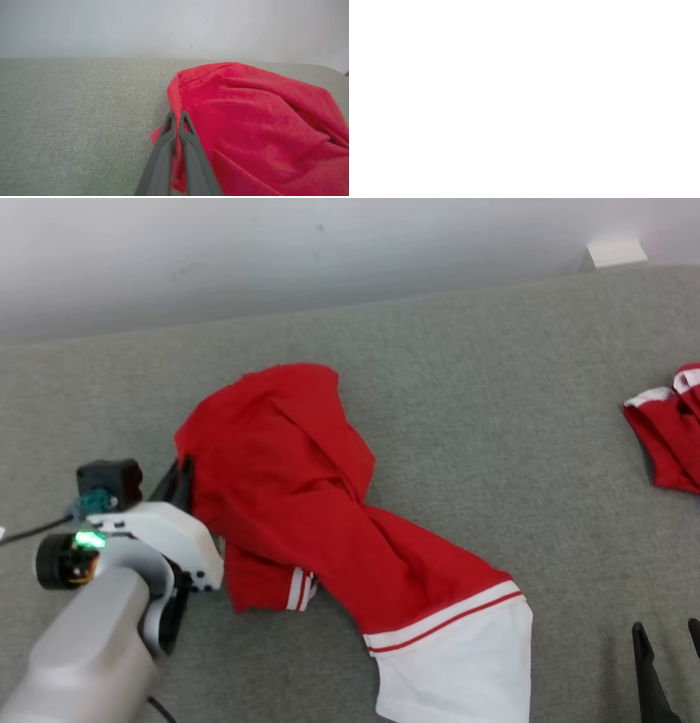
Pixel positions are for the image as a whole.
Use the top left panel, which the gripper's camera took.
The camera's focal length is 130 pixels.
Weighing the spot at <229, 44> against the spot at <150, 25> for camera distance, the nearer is the spot at <150, 25>.
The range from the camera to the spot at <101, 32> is 41.7 cm.
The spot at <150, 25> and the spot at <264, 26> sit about 44.2 cm from each other.
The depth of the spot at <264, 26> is 51.2 cm.
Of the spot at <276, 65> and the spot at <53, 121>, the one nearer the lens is the spot at <53, 121>.
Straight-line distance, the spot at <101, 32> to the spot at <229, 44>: 47.2 cm.
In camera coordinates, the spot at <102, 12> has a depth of 37.6 cm.
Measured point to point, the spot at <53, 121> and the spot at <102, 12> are 37.2 cm apart.
